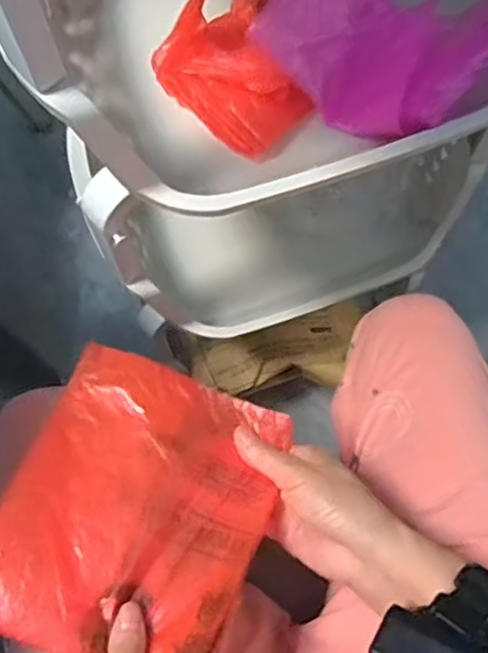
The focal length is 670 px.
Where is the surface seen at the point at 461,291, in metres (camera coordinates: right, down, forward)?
(0.352, -0.056, 1.075)

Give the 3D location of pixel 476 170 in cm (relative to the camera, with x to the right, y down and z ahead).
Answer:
(23.3, -15.6, 67.0)

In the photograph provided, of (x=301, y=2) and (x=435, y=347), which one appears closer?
(x=301, y=2)

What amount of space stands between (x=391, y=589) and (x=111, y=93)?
1.323 ft

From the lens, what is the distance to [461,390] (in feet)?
1.776

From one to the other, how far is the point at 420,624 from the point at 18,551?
0.215 metres

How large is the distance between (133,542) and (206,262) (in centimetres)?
41.1

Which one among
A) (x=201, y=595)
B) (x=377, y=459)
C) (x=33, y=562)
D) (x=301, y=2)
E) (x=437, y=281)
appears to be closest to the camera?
(x=33, y=562)

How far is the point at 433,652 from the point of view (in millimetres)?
333

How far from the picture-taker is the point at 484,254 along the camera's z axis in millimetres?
1096

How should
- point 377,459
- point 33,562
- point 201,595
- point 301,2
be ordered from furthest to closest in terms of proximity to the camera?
point 377,459 > point 301,2 > point 201,595 > point 33,562

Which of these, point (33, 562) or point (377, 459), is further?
point (377, 459)

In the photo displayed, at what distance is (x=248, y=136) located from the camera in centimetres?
48.9

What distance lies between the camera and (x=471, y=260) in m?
1.089

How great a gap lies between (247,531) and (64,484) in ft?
0.377

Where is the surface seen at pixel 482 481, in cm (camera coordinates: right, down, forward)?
(17.3, 11.2, 47.7)

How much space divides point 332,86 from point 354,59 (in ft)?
0.076

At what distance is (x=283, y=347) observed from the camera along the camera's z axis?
34.03 inches

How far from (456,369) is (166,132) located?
0.301m

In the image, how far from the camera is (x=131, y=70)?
0.533 meters

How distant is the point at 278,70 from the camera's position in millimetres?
488

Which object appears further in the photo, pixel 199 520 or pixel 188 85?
pixel 188 85

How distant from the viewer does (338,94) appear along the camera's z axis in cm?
49.5
